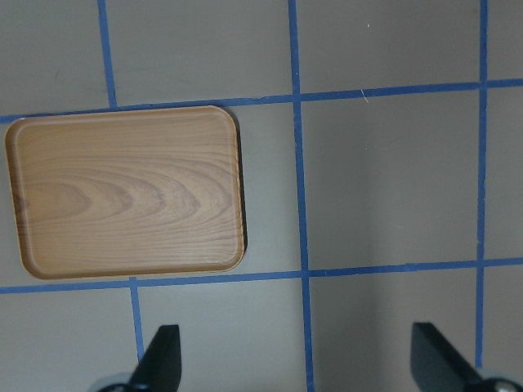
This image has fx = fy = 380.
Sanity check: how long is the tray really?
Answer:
12.3 inches
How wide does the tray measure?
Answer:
8.7 inches
